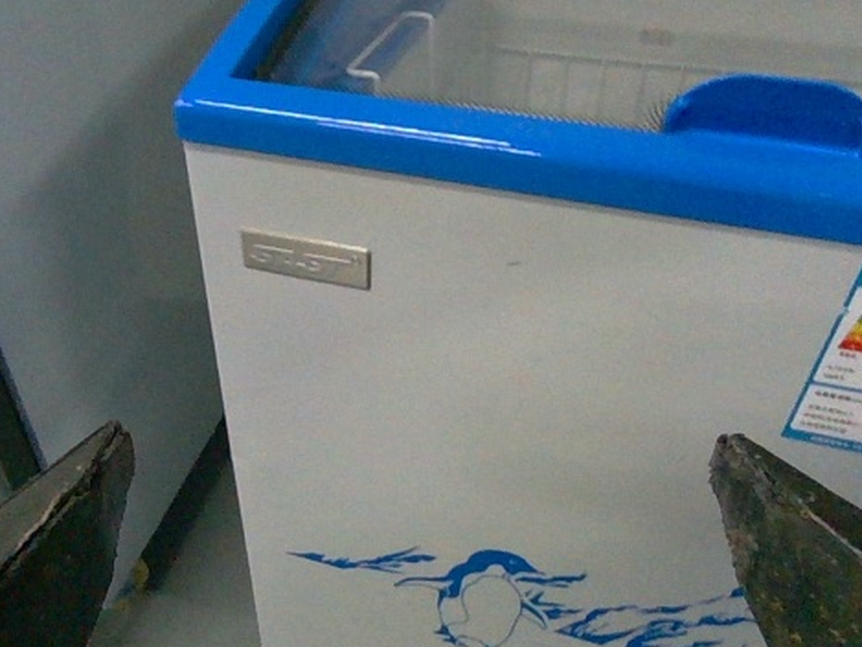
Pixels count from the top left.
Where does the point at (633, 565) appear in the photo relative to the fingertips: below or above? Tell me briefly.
The point at (633, 565) appears below the fingertips in the photo.

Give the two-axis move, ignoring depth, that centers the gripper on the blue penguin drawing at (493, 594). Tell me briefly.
It needs 3.4 in right and 13.7 in down.

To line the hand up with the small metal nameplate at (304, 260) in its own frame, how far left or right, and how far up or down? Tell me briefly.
It's 1.4 in left and 4.0 in down.

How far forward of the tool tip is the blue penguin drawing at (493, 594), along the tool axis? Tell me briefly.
It's 9.8 in.

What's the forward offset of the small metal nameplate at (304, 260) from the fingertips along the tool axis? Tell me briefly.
Close to 10.3 in.

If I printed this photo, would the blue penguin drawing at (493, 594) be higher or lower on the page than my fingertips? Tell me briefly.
In the photo, the blue penguin drawing at (493, 594) appears lower than the fingertips.

